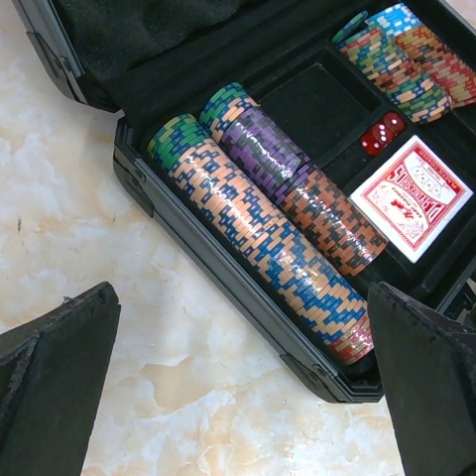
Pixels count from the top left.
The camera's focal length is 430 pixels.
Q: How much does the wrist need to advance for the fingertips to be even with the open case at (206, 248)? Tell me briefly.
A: Roughly 74 millimetres.
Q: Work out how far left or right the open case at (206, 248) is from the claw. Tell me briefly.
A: From here, 21 millimetres left.
